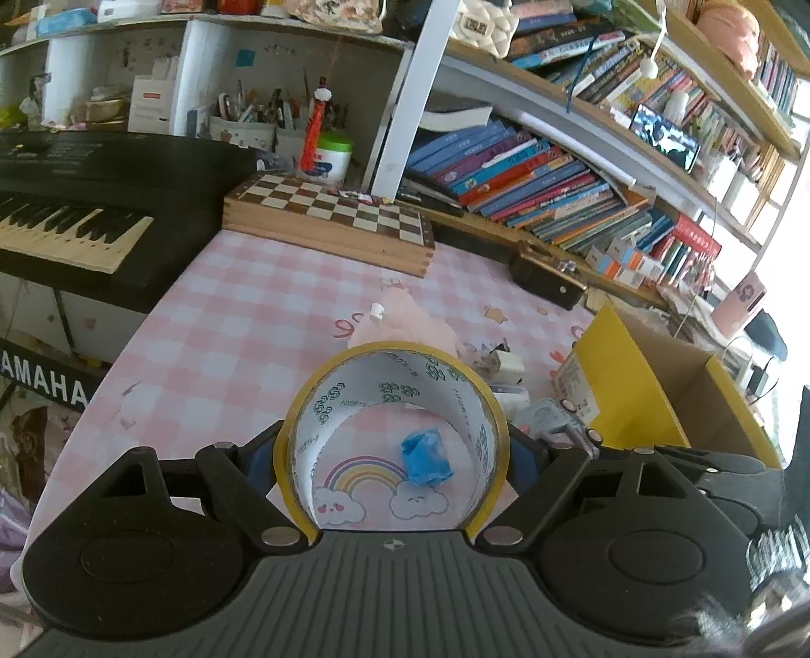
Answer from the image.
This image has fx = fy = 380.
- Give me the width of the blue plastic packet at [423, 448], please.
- 0.031 metres
